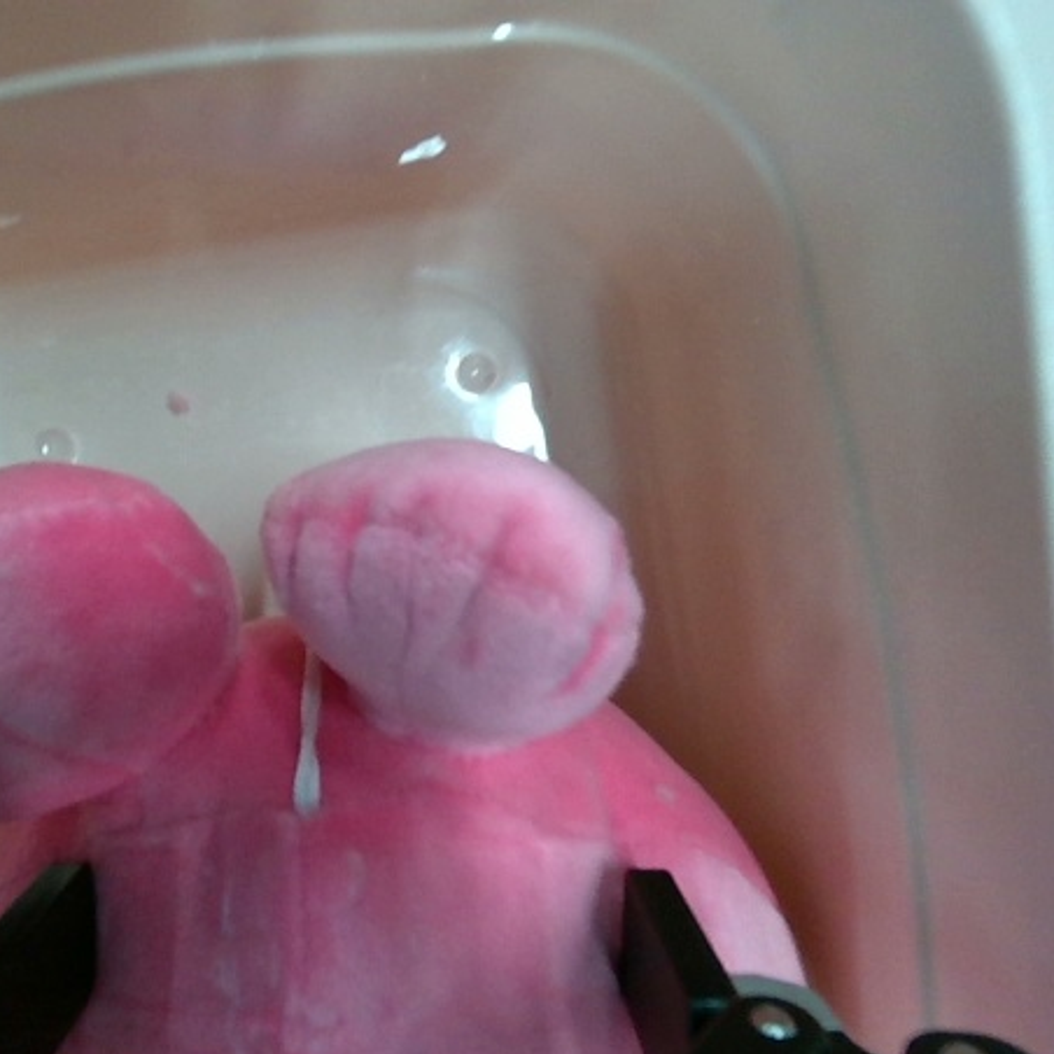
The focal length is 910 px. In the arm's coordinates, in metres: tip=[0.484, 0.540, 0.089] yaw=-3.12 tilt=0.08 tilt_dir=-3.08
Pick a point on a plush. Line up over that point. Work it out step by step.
Plush: at (362, 810)
Going straight down, the gripper lands at: (368, 891)
Error right in the picture: about -0.002 m
Error up in the picture: about 0.020 m
Picture right, in the arm's axes = (cos(yaw), sin(yaw)) = (cos(-3.12), sin(-3.12)) = (-1.000, -0.022)
Picture up, in the arm's axes = (-sin(yaw), cos(yaw)) = (0.022, -1.000)
Move = error right * picture right + error up * picture up = -0.002 * (-1.000, -0.022) + 0.020 * (0.022, -1.000) = (0.002, -0.020) m
Goal = tip + move = (0.484, 0.540) + (0.002, -0.020) = (0.486, 0.520) m
Distance to move = sqrt(0.002^2 + (-0.020)^2) = 0.02010 m
Lined up to begin with (within 0.02 m)? 0.02010 >= 0.02, so no
